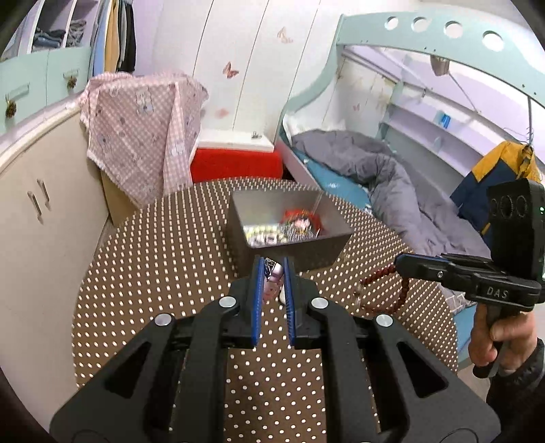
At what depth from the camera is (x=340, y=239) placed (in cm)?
24.7

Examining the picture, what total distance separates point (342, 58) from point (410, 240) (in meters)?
1.596

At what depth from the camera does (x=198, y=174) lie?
1.389 meters

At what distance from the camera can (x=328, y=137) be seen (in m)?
1.489

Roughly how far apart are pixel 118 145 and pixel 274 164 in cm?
106.8

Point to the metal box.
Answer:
(290, 238)

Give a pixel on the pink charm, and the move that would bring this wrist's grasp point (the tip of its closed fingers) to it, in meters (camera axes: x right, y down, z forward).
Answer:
(275, 273), offset (0.001, 0.001, -0.011)

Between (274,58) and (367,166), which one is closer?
(367,166)

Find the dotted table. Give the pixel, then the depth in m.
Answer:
(153, 272), 0.211 m

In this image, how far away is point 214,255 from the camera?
0.258 m

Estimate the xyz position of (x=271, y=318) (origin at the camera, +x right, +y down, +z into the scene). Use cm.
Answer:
(-0.3, 11.7, 20.8)

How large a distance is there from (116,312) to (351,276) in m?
0.306

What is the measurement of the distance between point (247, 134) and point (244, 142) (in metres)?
0.216

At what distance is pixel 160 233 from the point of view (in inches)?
10.23

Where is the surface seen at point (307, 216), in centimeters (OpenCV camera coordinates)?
(5.5, 0.8, 33.8)

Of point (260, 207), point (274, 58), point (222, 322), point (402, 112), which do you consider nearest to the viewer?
point (222, 322)

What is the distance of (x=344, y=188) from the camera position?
1.148 meters

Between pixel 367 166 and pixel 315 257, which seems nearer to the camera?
pixel 315 257

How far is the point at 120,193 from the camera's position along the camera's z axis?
895 millimetres

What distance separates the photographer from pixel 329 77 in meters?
1.479
